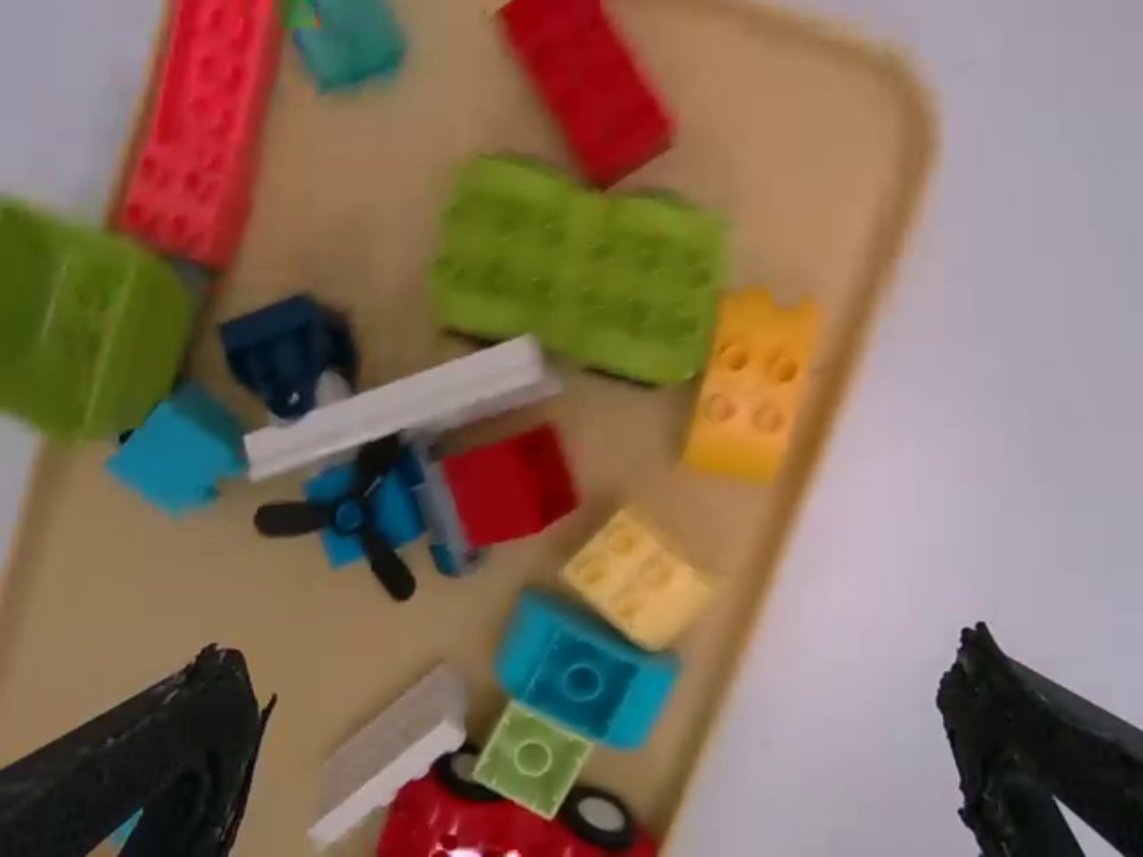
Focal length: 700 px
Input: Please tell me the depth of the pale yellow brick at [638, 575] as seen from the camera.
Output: ~24.0 centimeters
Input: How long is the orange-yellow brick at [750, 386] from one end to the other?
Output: ~6.1 centimeters
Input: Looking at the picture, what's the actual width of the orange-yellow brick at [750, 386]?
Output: ~3.3 centimeters
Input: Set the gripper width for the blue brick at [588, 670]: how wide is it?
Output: ~3.7 centimeters
